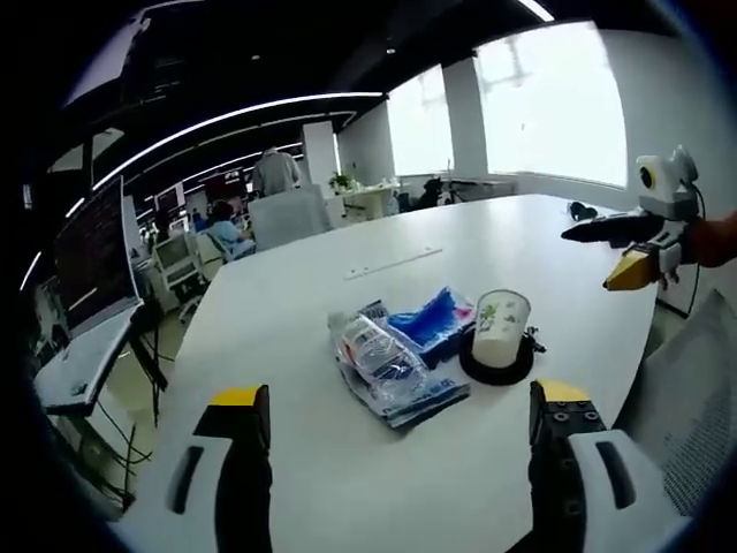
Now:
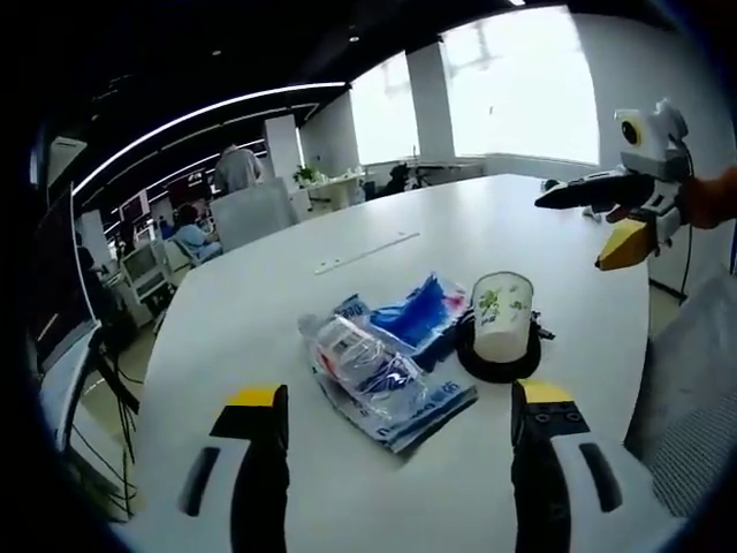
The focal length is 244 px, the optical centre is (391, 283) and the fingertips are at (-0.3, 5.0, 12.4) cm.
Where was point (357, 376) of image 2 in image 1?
[372, 364]
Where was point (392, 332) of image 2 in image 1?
[405, 332]
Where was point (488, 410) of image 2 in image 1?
[479, 405]
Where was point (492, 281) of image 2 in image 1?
[493, 297]
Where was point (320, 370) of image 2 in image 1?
[343, 359]
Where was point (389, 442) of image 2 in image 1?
[389, 418]
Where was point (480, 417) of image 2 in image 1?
[471, 410]
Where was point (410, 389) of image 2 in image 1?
[413, 380]
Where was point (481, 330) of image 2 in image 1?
[478, 337]
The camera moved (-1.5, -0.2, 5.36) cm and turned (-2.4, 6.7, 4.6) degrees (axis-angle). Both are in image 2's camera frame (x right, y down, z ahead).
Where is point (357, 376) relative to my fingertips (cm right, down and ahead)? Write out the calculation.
Match in image 1: (372, 364)
Lens distortion: too large to triangulate
Estimated depth ~ 20.2 cm
Right of the camera ~ -3.1 cm
Down from the camera ~ 8.2 cm
Offset = (right, down, depth) - fingertips = (-3.1, 8.2, 20.2) - (-0.3, 5.0, 12.4) = (-2.8, 3.2, 7.8) cm
If I closed now, would that point be between the fingertips? no
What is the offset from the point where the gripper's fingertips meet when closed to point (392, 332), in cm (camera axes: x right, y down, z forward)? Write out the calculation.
Match in image 1: (405, 332)
Lens distortion: small
Without the rotation = (405, 332) rotated by (2.4, -6.7, -4.6) degrees = (380, 321)
Shift in x = 380 - 392 = -12 px
Pixels from centre = 380 - 391 = -11 px
Depth = (focal length * move right - pixels from centre * move ahead) / shift = (244 * (-1.5) - (-11) * 5.36) / (-12) = (-366 - (-58.96)) / (-12) = -307.04 / (-12) = 25.6 cm
Right of the camera = (x - centre x) * depth / focal length = (392 - 391) * 25.6 / 244 = 0.1 cm
Down from the camera = (y - centre y) * depth / focal length = (332 - 283) * 25.6 / 244 = 5.1 cm
Offset = (right, down, depth) - fingertips = (0.1, 5.1, 25.6) - (-0.3, 5.0, 12.4) = (0.4, 0.1, 13.2) cm
If I closed now, would that point be between the fingertips? no
